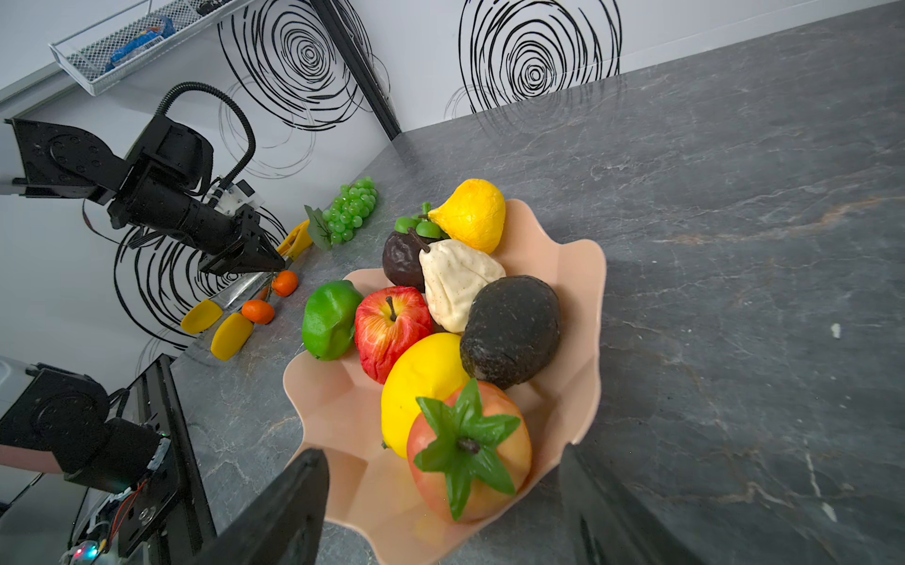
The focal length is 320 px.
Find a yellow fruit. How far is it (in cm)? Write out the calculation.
Position in the image: (469, 216)
Edge pixels: (452, 194), (501, 236)
Size in pixels = sqrt((501 - 452)**2 + (236 - 194)**2) = 65 px
Real size ~ 5.0 cm
Depth = focal length * real size / size in pixels = 320 * 5.0 / 65 = 24.6 cm
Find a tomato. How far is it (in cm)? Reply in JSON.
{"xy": [488, 501], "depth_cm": 13.1}
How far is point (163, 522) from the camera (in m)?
0.317
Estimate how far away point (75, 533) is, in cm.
37.2
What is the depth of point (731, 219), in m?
0.240
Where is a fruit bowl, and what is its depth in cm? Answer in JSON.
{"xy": [375, 503], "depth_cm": 18.5}
